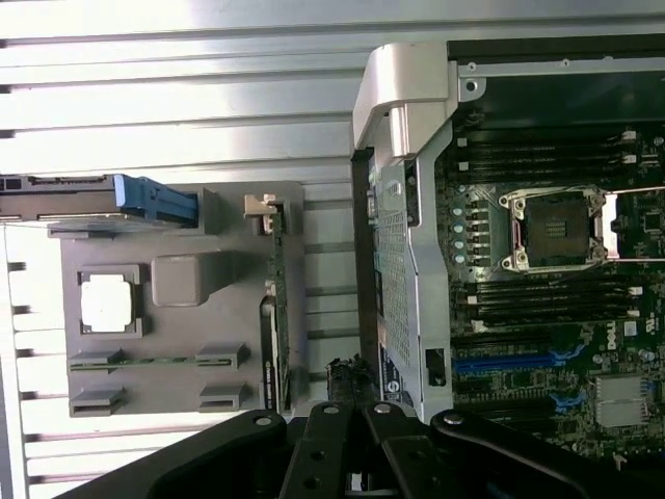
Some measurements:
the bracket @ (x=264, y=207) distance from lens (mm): 250
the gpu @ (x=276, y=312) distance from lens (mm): 297
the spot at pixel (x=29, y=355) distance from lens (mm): 374
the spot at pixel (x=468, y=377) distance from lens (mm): 366
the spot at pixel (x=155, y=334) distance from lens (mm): 368
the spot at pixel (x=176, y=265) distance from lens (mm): 229
